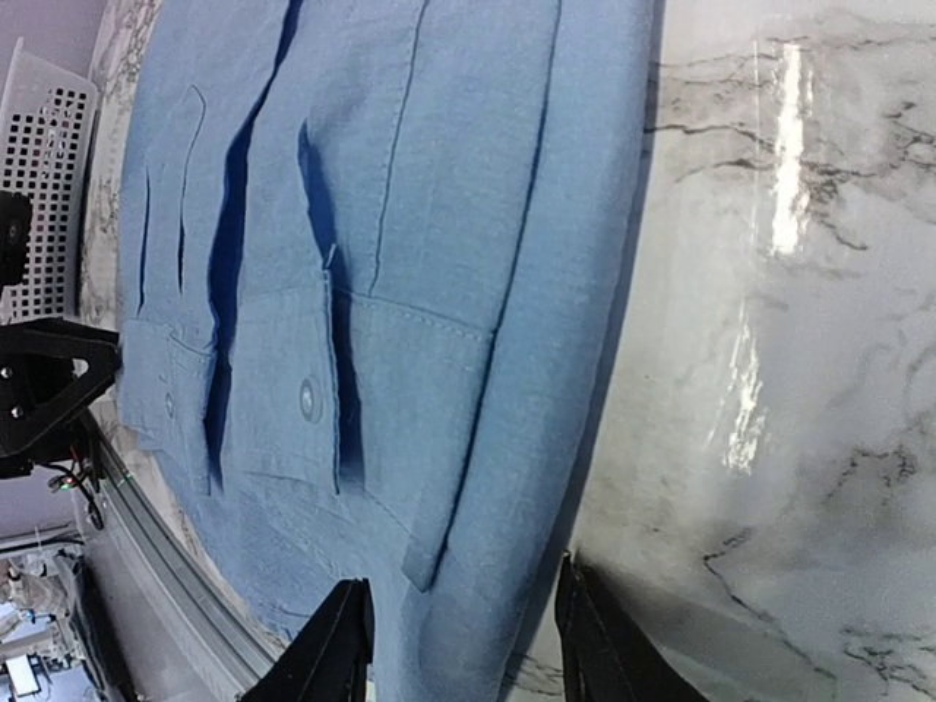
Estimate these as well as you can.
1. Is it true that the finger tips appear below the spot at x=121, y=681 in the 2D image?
No.
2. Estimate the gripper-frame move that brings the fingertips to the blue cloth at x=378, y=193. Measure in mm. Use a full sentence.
The fingertips will meet the blue cloth at x=378, y=193 after a gripper-frame move of 18 millimetres left, 71 millimetres up and 52 millimetres forward.
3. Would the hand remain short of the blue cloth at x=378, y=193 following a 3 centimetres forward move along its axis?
Yes
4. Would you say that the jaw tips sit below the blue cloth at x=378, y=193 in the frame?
Yes.
